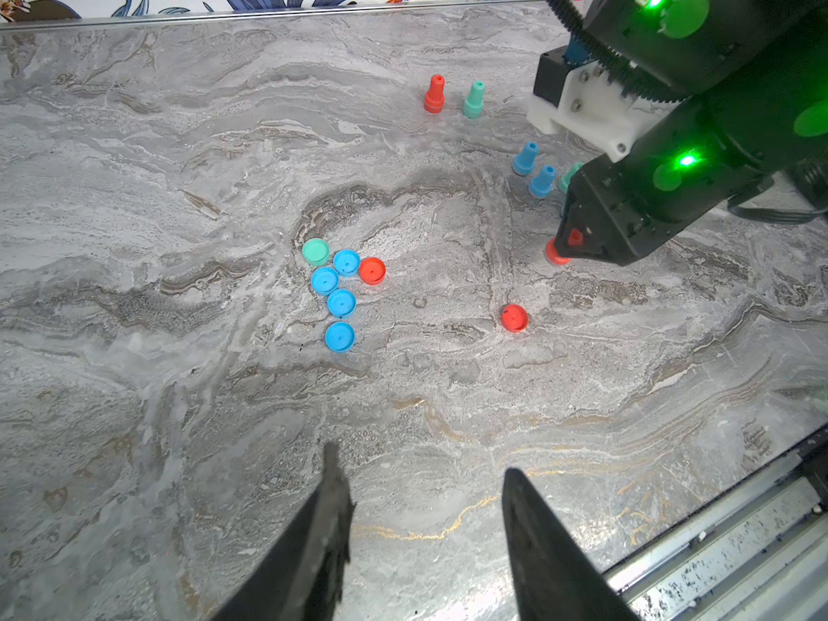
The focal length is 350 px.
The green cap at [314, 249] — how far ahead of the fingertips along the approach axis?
10.5 inches
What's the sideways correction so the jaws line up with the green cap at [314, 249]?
Left 4.4 inches
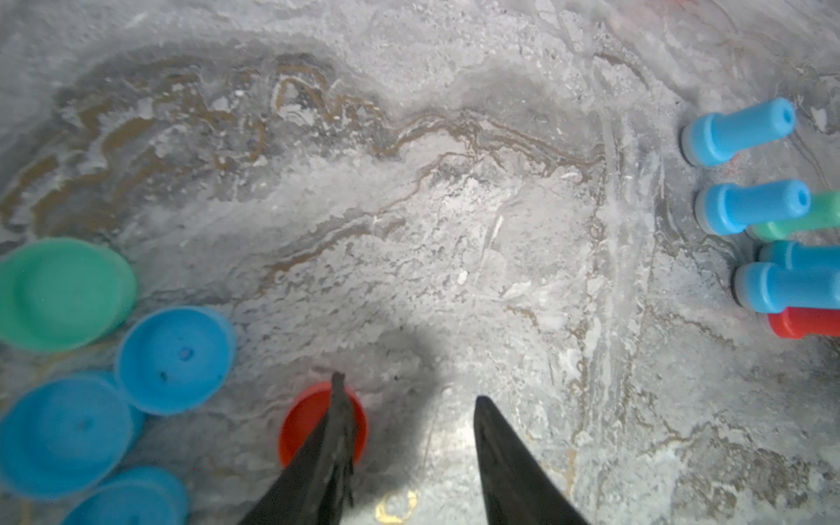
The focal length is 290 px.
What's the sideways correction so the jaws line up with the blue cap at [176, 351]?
Left 2.6 inches
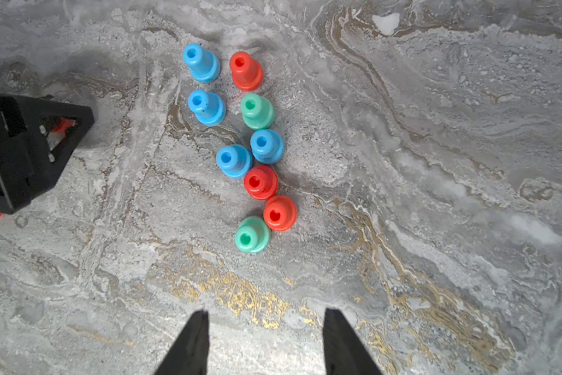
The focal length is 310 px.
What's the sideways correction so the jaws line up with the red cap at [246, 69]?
Left 0.8 inches
